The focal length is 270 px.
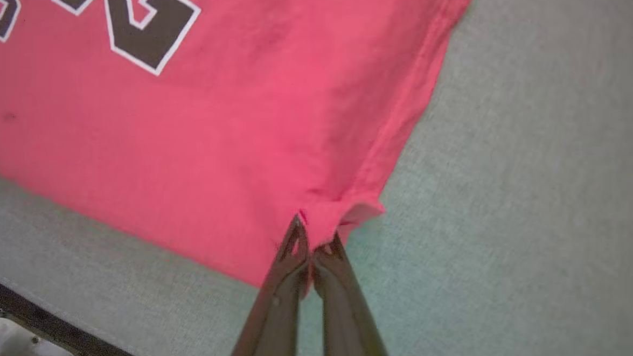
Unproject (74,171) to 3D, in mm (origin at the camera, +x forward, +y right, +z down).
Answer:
(133, -127, -4)

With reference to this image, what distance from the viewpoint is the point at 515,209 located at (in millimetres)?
163

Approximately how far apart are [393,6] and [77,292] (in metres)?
0.242

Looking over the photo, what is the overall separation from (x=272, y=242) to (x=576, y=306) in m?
0.196

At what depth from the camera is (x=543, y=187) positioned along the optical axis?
0.167 metres

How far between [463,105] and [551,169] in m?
0.072

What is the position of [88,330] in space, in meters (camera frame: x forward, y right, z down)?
(0.145, -0.139, 0.092)

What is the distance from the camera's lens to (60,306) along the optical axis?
0.474 ft

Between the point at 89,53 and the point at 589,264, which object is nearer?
the point at 89,53

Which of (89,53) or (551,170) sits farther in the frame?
(551,170)

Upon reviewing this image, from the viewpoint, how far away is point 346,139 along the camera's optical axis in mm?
143

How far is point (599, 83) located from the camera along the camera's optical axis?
18.4 cm

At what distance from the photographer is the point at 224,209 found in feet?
0.442

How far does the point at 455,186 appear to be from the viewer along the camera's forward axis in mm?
160

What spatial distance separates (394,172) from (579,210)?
0.127 meters

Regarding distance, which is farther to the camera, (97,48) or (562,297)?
(562,297)

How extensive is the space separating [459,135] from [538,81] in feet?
0.229

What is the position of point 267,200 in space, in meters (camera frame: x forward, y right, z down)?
(0.134, -0.025, 0.011)

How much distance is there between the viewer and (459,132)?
16.4cm

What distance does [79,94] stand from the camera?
135 millimetres

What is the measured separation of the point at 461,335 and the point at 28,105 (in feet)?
0.904
